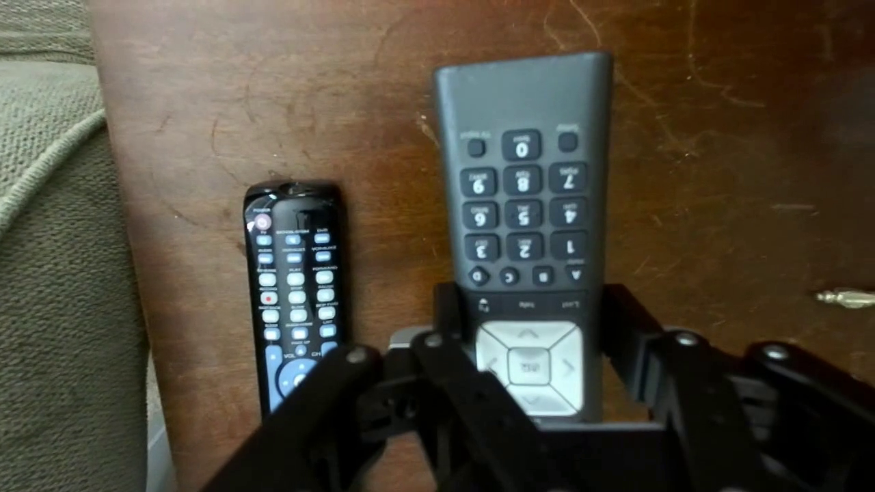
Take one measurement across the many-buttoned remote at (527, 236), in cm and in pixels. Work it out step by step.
Physical size ≈ 4.5 cm
Edge pixels: (451, 236), (603, 236)
Apparent size = 603 - 451 = 152 px
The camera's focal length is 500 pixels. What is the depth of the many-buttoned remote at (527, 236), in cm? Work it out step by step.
Depth = focal length × physical size / apparent size = 500 × 4.5 / 152 = 14.8 cm
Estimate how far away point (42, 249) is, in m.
0.231
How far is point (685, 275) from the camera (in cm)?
32.2
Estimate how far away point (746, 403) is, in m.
0.115
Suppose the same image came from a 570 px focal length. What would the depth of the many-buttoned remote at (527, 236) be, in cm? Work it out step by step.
Depth = focal length × physical size / apparent size = 570 × 4.5 / 152 = 16.9 cm
